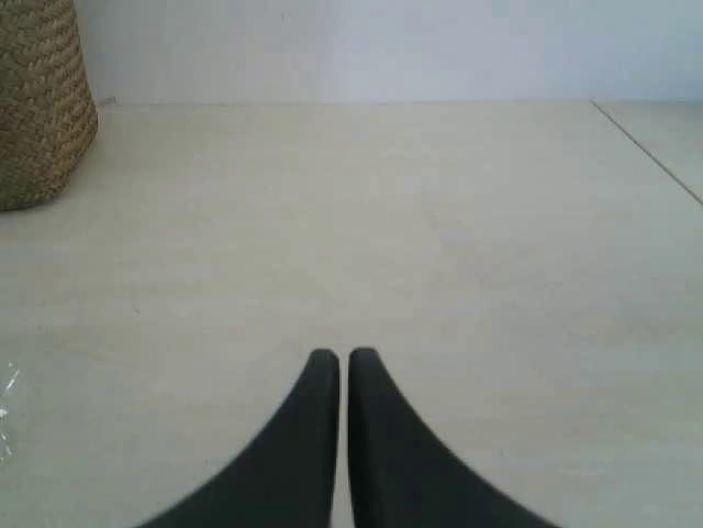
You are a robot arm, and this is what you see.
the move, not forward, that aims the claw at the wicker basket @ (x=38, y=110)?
Left: 244 millimeters and up: 18 millimeters
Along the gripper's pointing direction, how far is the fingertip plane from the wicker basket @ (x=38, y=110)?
Approximately 348 millimeters
